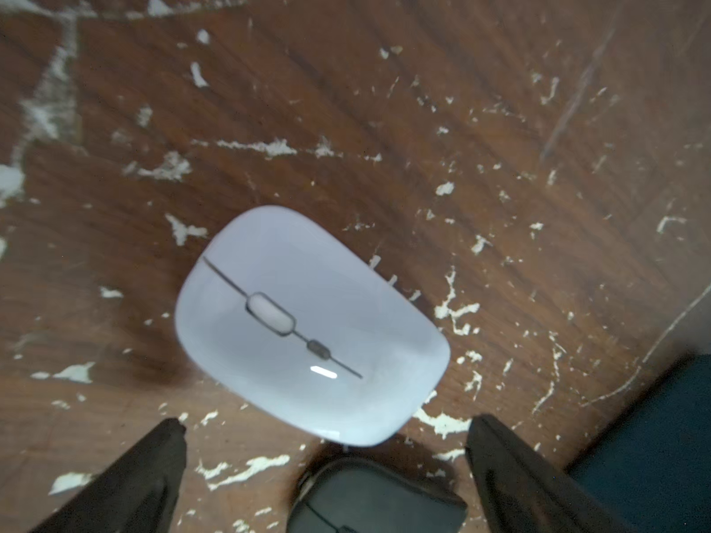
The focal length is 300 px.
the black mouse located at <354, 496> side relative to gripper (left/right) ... Right
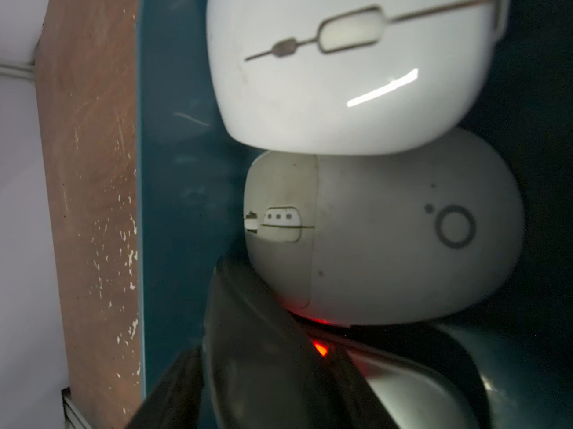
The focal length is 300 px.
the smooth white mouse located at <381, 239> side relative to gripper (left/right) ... Right
